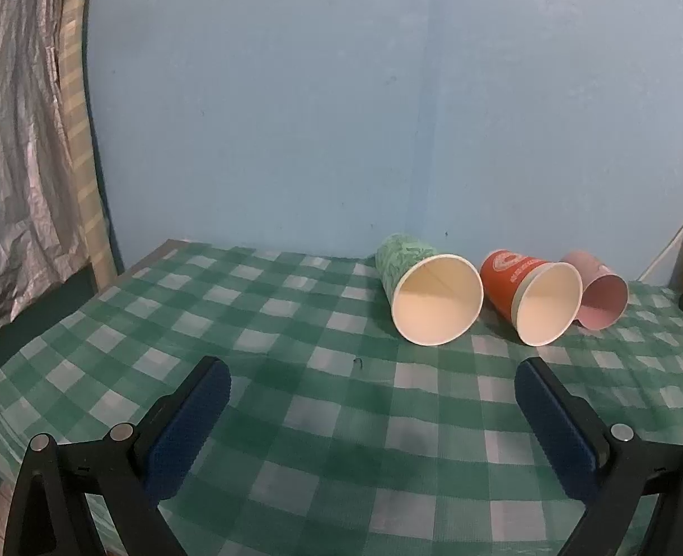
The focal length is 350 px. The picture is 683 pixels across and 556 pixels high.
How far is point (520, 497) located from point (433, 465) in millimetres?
62

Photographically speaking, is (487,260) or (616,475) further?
(487,260)

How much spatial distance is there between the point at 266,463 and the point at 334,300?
0.672 ft

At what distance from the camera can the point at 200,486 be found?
16.3cm

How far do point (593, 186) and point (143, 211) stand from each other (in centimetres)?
68.8

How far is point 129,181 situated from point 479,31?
0.55 metres

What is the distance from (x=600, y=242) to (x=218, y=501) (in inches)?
22.20

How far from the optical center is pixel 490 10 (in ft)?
0.99

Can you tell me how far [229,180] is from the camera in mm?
446

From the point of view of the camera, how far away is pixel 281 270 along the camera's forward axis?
418 mm

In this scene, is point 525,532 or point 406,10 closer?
point 525,532

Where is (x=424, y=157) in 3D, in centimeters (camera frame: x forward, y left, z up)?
(40.4, -10.2, 15.0)

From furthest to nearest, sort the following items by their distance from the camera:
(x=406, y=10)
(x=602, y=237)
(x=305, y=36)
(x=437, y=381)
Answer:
(x=602, y=237), (x=305, y=36), (x=406, y=10), (x=437, y=381)

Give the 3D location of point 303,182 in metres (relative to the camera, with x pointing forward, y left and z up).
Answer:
(0.436, 0.051, 0.123)

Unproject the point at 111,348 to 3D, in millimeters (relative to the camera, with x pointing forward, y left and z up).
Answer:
(255, 207, -66)

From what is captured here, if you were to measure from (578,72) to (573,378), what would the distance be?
38.6 cm

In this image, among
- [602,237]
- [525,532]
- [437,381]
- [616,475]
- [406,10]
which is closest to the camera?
[616,475]

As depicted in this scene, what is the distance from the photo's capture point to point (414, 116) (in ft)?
1.25

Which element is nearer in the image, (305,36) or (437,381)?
(437,381)

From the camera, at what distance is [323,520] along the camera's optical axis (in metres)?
0.15

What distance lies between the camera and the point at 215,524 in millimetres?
143

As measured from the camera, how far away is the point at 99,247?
43.2cm

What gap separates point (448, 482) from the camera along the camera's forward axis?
0.579 ft
